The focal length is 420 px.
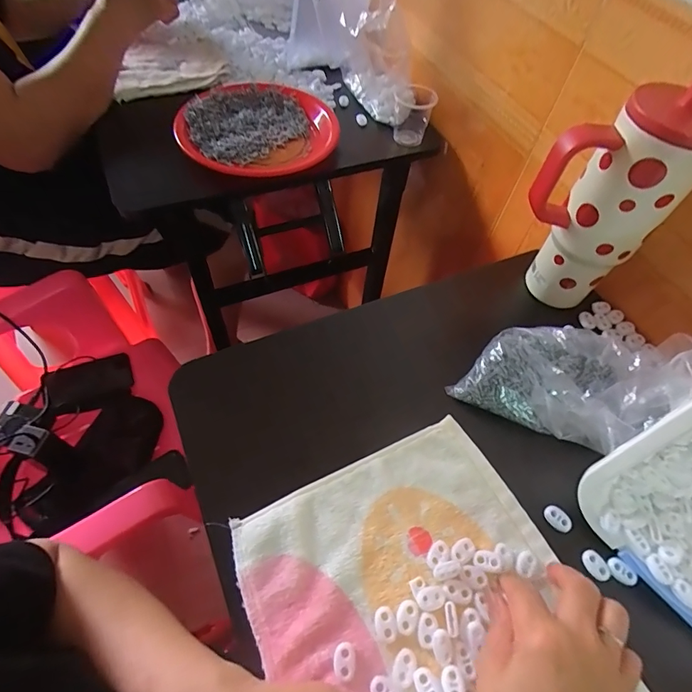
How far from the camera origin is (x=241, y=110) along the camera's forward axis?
66.8cm

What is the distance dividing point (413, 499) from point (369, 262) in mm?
605

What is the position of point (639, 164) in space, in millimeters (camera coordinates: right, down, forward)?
(242, -150, 345)

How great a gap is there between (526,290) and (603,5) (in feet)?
0.948

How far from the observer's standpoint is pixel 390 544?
33.7cm

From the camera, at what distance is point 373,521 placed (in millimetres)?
347

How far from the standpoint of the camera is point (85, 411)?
86.6cm

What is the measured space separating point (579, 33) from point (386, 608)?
580 mm

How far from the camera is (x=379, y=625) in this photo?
30.5 centimetres

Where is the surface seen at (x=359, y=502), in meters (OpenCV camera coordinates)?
(0.011, 0.133, 0.354)

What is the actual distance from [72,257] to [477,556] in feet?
2.735

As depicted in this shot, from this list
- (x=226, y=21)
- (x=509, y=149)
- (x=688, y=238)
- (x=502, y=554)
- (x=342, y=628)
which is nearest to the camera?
(x=342, y=628)

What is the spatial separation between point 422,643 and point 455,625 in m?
0.027

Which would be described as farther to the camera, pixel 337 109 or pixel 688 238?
pixel 337 109

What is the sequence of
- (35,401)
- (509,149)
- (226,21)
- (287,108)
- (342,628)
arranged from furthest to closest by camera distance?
(226,21) > (35,401) > (287,108) > (509,149) > (342,628)

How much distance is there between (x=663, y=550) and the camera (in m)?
0.329

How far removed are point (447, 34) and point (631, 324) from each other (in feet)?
1.691

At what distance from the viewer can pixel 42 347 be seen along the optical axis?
0.852 m

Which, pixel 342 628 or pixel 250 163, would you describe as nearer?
pixel 342 628

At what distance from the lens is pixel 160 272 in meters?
1.429

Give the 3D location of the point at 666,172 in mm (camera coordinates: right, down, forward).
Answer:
(260, -141, 341)

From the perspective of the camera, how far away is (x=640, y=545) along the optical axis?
33.6 centimetres
